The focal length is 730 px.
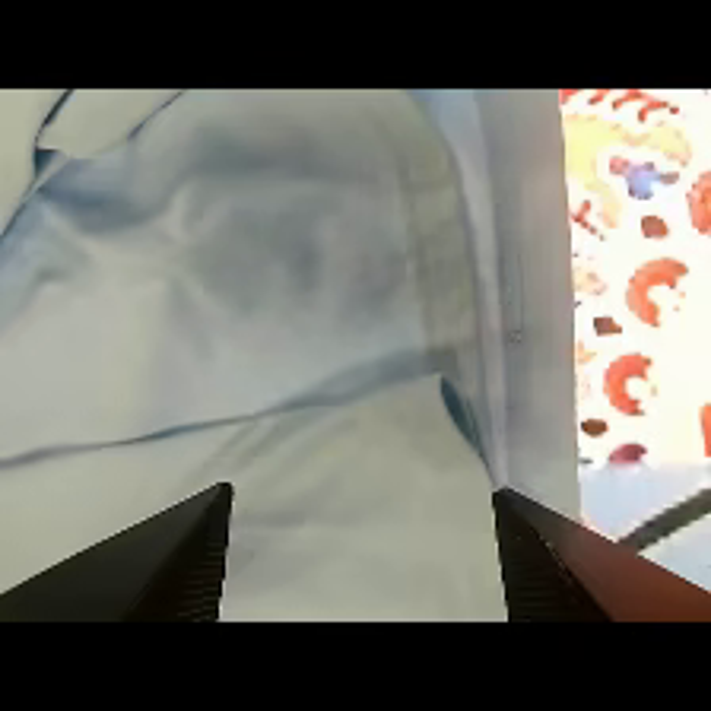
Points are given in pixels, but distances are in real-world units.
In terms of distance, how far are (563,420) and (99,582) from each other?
0.174 m

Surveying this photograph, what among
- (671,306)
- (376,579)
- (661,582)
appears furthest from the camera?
(376,579)

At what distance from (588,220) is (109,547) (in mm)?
169

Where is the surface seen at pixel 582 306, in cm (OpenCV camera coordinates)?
(8.4, -2.8, 22.6)

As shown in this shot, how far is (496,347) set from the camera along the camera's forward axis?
0.243 m

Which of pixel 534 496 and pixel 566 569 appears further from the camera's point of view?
pixel 534 496

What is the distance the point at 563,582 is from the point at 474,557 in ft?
0.476

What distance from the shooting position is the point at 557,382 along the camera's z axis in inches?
9.32

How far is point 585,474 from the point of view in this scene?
0.241 m

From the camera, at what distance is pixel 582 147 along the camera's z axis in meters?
0.213

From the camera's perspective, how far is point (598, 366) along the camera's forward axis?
229 mm

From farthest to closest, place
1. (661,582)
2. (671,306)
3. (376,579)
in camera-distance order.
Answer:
(376,579)
(671,306)
(661,582)

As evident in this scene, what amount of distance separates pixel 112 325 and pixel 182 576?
0.169m

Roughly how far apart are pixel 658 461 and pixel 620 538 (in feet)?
0.099

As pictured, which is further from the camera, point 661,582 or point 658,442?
point 658,442

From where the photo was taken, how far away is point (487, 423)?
0.250 m

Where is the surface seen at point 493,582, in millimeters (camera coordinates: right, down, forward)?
(66, 68, 263)

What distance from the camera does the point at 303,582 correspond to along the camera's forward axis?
30.6 cm

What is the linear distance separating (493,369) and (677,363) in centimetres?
5.5

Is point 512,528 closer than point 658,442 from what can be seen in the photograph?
Yes

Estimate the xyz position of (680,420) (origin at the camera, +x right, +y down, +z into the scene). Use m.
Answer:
(0.112, 0.008, 0.222)

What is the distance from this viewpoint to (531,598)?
0.462 feet

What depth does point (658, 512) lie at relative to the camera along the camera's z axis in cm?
23.3
